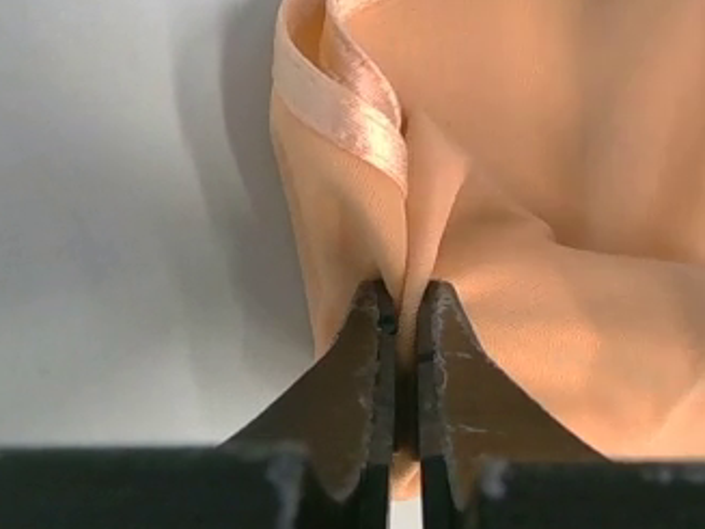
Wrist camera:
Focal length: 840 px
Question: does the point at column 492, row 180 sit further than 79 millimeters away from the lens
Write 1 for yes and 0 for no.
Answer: 1

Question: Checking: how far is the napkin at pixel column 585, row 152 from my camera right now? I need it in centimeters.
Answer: 20.8 centimeters

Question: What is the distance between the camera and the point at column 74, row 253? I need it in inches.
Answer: 5.4 inches

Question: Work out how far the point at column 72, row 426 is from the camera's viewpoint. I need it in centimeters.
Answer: 14.7 centimeters

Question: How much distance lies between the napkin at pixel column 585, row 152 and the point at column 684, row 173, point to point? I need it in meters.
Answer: 0.043 meters

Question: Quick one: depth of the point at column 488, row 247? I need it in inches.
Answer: 7.1 inches

